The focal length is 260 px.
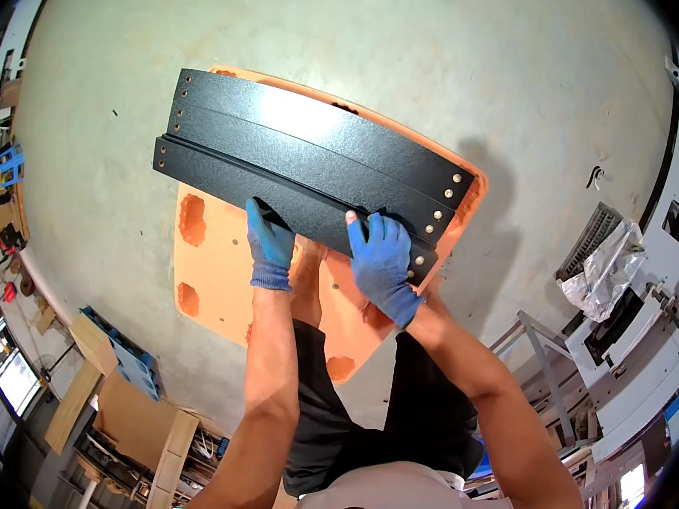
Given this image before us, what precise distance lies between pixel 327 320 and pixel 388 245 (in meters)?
0.689

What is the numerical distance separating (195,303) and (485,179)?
1314 millimetres

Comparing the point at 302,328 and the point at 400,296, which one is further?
the point at 302,328

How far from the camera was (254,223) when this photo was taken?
1.307 feet

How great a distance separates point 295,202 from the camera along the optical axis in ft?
1.429

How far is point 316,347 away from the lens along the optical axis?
0.513m

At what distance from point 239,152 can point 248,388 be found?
1.323ft

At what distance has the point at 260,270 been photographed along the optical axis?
397 millimetres

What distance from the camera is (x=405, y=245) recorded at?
1.378 feet

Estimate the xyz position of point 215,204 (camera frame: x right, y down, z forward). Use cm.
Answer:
(-45.0, -18.2, 86.3)

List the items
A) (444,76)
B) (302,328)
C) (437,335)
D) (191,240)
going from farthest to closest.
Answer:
1. (191,240)
2. (444,76)
3. (302,328)
4. (437,335)

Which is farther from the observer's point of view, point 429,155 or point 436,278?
point 436,278

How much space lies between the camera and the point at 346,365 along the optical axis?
3.873 feet

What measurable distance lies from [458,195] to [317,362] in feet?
1.390

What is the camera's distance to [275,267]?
401mm

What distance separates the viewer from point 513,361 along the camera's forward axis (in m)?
1.399

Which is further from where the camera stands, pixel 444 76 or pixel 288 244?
pixel 444 76

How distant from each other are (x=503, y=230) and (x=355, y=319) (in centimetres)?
71.4

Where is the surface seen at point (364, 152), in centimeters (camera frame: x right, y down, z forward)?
(4.4, -17.2, 41.7)

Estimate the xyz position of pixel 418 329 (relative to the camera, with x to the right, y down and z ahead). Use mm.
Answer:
(123, 117, 382)

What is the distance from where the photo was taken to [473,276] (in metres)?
1.037

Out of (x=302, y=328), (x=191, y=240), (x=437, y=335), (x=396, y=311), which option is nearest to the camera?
(x=437, y=335)

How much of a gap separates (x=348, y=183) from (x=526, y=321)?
3.791 feet
